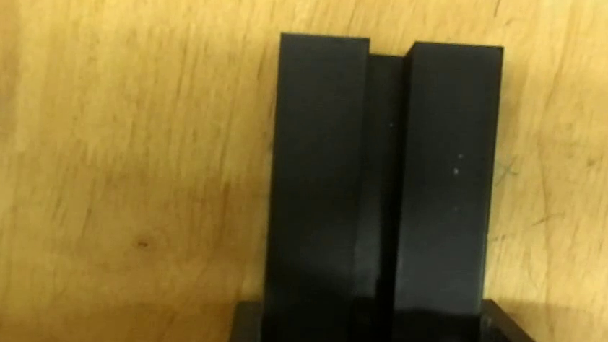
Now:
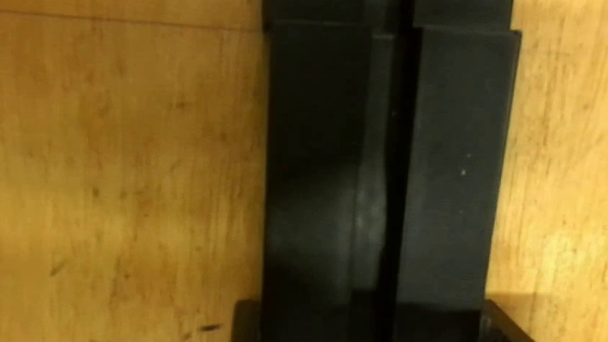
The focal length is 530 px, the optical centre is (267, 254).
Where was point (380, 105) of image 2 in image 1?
moved
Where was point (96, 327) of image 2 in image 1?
out of view
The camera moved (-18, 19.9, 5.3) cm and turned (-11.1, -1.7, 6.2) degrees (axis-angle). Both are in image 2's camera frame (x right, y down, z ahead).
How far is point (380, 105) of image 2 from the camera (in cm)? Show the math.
In image 1: it moved, so can't triangulate
Estimated depth ~ 14.5 cm
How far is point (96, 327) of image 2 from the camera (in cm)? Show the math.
In image 1: out of view, so can't triangulate
Estimated depth ~ 16.7 cm
